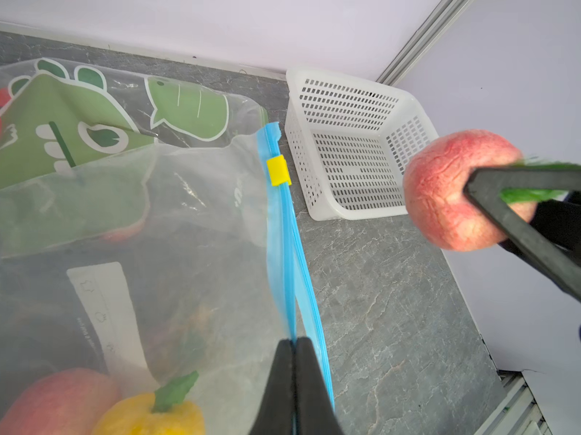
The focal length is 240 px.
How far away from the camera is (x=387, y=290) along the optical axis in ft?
1.469

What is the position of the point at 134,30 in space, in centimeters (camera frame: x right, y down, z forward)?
(-26.5, -29.9, 40.8)

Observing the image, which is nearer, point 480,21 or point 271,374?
point 271,374

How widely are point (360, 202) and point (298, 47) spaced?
0.342 meters

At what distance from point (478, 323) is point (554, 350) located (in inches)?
4.78

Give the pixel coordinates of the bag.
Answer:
[285,241]

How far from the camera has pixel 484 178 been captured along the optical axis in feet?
0.409

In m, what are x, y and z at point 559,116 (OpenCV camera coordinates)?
(0.479, -0.169, 0.436)

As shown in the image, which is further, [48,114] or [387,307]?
[387,307]

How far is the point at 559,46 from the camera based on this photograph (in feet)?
1.393

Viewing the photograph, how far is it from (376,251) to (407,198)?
13.34 inches

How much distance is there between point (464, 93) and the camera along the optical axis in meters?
0.550

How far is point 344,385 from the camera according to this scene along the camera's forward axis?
34.9 centimetres

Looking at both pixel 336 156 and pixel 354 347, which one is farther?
pixel 336 156

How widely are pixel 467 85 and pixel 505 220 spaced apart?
1.905 feet

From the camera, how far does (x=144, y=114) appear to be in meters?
0.279

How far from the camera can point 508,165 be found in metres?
0.128

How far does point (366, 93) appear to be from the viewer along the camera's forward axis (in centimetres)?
49.7
